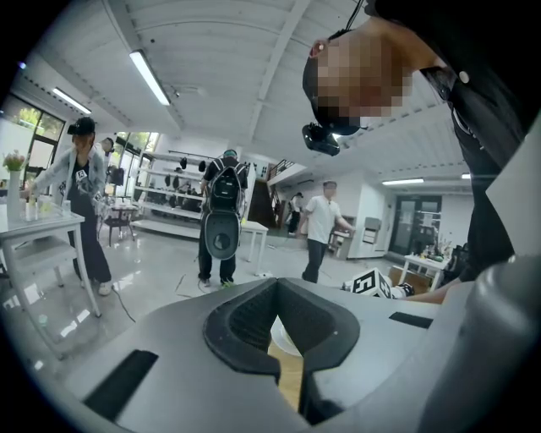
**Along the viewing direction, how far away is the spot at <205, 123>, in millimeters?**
2518 mm

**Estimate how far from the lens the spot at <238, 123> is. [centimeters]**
249.5 cm

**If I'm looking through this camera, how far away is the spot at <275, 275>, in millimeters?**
1902 mm

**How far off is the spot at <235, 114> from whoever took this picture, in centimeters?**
219.9 cm

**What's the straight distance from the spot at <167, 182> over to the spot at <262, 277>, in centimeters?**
265.8 cm

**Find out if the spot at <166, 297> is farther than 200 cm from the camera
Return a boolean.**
False

